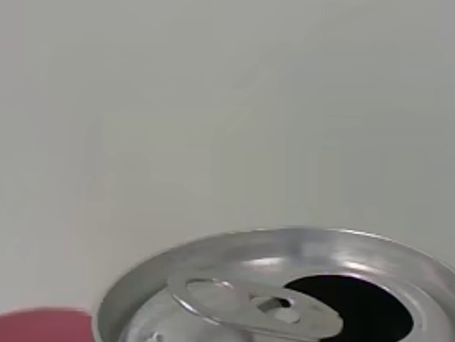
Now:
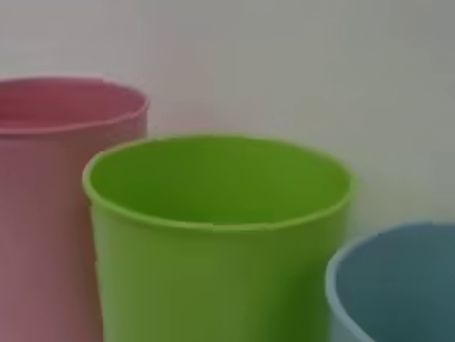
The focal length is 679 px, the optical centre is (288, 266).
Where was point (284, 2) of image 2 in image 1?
[216, 205]
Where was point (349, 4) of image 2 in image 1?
[281, 202]
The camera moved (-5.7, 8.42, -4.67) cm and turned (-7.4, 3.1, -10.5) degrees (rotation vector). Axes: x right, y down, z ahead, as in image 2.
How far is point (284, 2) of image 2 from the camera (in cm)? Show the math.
Match in image 1: (216, 205)
Lens distortion: small
With the camera's turn undone = (216, 205) rotated by (7.4, -3.1, 10.5) degrees = (198, 99)
Disparity in y = 99 - 2 = 97 px
Pixels from centre = 99 - 266 = -167 px
Depth = (focal length · move down - pixels from centre · move ahead) / disparity = (679 · 8.42 - (-167) · (-4.67)) / 97 = (5717.18 - 779.89) / 97 = 4937.29 / 97 = 50.9 cm
